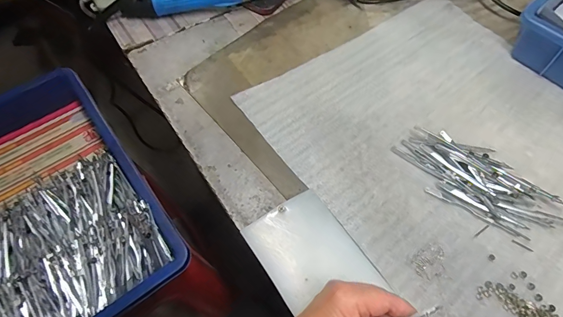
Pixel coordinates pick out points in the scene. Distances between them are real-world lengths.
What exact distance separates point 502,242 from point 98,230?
0.494 m

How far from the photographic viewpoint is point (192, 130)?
46.6cm

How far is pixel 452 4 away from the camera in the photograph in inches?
22.34

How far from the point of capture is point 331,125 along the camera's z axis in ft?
1.526

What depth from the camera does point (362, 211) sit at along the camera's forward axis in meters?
0.409

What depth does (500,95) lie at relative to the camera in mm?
479

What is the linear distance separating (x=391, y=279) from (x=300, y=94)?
0.255 metres

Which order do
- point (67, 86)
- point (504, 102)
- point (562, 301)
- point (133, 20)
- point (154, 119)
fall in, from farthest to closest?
point (154, 119) > point (67, 86) > point (133, 20) > point (504, 102) > point (562, 301)

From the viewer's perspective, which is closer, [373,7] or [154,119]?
[373,7]

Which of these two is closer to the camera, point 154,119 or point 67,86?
point 67,86

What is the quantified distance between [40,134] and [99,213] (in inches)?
9.20

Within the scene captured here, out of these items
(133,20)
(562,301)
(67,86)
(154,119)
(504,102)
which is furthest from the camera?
(154,119)

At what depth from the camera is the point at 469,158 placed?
1.372 feet

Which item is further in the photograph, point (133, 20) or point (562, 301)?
point (133, 20)

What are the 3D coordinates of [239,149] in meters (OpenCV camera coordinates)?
(-0.051, -0.011, 0.453)

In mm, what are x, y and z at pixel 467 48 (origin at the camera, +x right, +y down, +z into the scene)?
(283, -168, 523)

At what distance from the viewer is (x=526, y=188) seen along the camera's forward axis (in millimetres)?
403

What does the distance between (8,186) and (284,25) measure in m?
0.497

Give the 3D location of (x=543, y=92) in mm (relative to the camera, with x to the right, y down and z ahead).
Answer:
(368, -92, 478)

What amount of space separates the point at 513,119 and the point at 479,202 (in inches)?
5.67

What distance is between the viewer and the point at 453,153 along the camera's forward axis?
1.391 ft

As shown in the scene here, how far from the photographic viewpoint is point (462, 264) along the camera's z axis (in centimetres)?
37.6

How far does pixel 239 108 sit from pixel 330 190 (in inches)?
6.41
